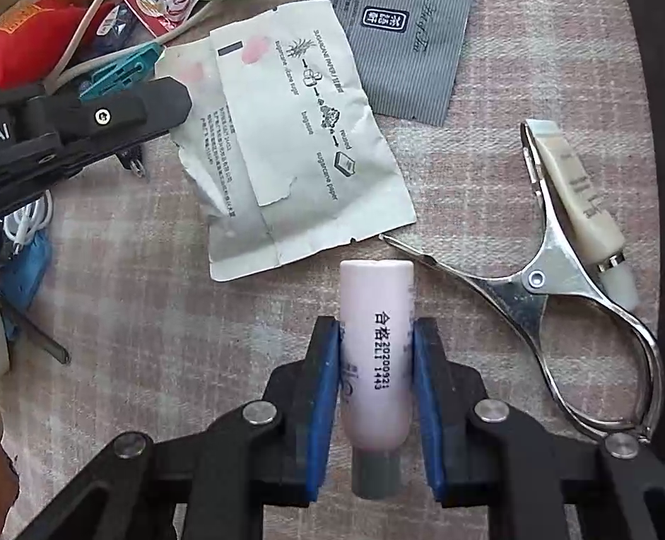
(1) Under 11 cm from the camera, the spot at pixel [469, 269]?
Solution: nope
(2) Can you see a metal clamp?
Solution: yep
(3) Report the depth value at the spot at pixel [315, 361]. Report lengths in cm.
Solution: 9.8 cm
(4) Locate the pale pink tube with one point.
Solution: [376, 346]
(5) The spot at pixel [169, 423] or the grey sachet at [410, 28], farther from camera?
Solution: the spot at pixel [169, 423]
